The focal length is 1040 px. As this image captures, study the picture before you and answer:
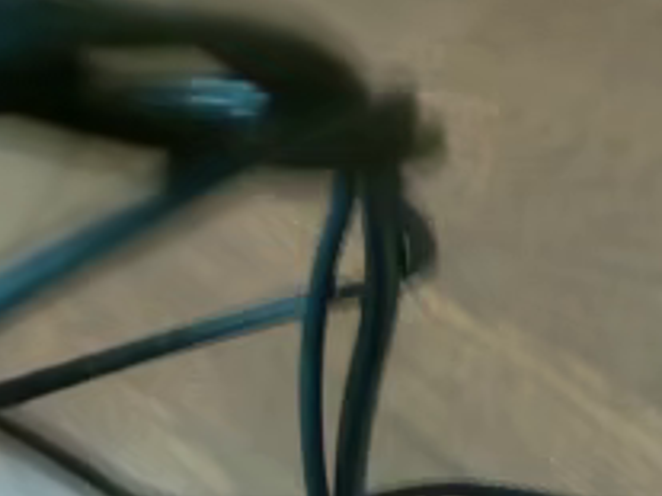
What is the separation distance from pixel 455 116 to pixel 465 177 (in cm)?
5.3

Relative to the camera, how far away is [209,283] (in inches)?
29.98

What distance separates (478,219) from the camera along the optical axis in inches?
23.98

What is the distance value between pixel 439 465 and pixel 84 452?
1.048 ft

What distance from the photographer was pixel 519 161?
609 mm

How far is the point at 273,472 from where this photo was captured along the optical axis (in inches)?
24.72

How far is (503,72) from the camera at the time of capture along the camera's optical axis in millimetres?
654

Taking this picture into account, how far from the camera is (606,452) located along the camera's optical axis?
48.6cm

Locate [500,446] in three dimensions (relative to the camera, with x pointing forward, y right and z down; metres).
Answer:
(0.527, 0.086, 0.098)

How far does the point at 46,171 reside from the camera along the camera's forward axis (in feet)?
3.28

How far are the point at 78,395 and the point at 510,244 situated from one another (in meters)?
0.39

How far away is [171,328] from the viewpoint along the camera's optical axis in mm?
769

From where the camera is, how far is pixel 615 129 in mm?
569

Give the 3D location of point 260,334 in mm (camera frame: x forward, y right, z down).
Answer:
(697, -45, 55)

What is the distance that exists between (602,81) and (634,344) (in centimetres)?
17.0

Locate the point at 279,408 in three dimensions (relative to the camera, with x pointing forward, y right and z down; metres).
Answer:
(0.651, -0.030, 0.097)
